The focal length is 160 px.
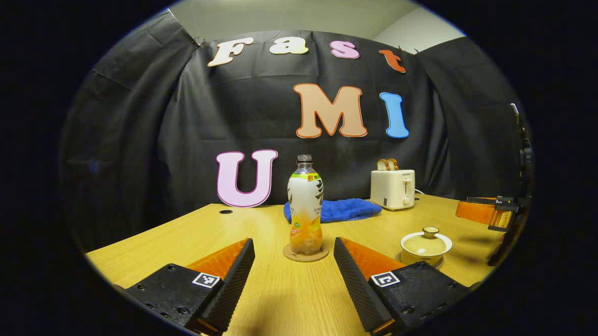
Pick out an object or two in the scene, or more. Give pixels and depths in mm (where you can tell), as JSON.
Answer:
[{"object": "water bottle", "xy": [305, 207]}, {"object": "wooden tabletop", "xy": [173, 238], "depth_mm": 270}, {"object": "lidded teacup", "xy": [426, 244]}, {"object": "folded blue cloth", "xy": [347, 208], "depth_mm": 479}, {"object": "white toaster", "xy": [392, 188], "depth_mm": 486}]

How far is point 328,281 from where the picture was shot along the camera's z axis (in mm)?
173

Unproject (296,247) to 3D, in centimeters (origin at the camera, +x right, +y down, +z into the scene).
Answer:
(-0.3, 16.0, 25.2)

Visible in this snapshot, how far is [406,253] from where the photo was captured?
0.147m

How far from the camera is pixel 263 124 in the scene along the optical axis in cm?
69.7

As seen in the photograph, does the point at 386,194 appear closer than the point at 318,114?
Yes

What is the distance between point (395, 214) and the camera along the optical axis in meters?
0.443

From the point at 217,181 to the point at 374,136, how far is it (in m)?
0.793

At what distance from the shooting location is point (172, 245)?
0.769 feet

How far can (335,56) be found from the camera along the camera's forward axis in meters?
0.741

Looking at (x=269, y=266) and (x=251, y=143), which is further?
(x=251, y=143)

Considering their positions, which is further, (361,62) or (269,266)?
(361,62)

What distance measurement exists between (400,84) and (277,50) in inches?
32.10

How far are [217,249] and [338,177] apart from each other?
59.5 cm

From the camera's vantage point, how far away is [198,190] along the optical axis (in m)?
0.654

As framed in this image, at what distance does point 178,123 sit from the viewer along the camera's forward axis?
2.106 feet

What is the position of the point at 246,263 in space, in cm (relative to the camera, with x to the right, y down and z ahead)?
(-4.3, 9.1, 10.8)

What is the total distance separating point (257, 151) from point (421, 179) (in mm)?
860
